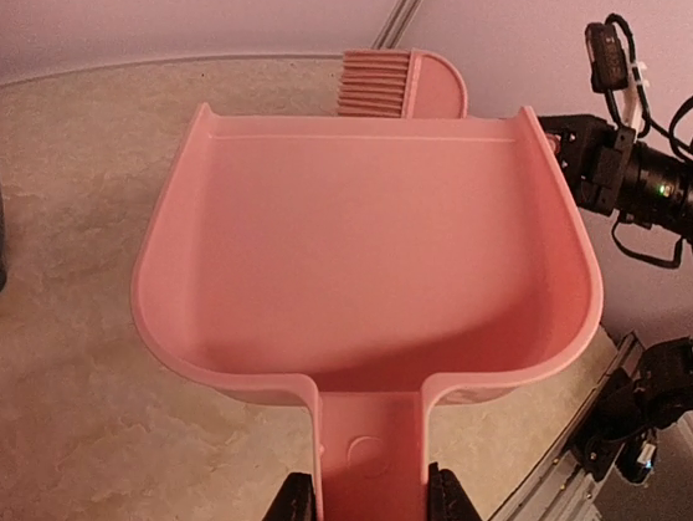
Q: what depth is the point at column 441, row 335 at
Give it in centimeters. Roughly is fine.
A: Approximately 14 centimeters.
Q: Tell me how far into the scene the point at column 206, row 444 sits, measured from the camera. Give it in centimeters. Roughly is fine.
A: The camera is 30 centimeters from the point at column 206, row 444.
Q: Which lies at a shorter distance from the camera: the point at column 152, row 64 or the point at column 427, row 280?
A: The closer one is the point at column 427, row 280.
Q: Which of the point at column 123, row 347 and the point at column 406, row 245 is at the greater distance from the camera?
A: The point at column 123, row 347 is deeper.
